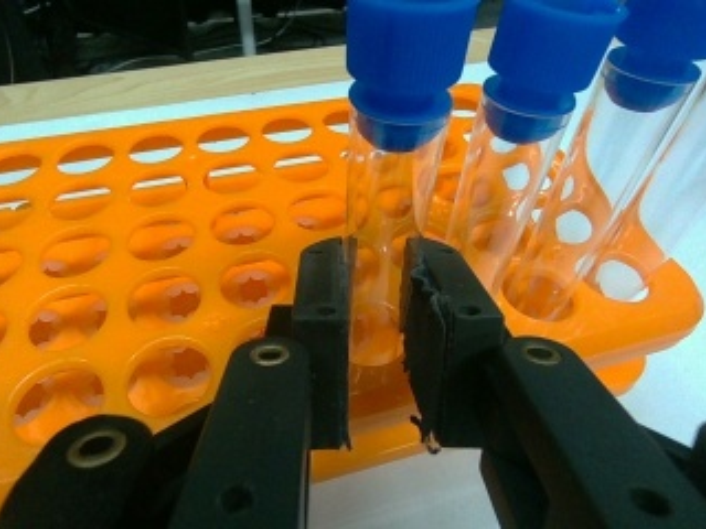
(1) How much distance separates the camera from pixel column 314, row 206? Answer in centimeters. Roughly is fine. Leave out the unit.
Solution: 14
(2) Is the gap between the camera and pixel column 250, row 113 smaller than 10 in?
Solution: yep
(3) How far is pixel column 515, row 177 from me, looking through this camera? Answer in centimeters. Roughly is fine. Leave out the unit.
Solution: 7
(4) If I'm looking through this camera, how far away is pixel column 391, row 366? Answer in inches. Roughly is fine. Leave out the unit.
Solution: 4
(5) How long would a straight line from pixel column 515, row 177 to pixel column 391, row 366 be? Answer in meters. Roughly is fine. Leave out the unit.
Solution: 0.04
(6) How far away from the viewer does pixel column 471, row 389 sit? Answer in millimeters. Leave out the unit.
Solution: 78
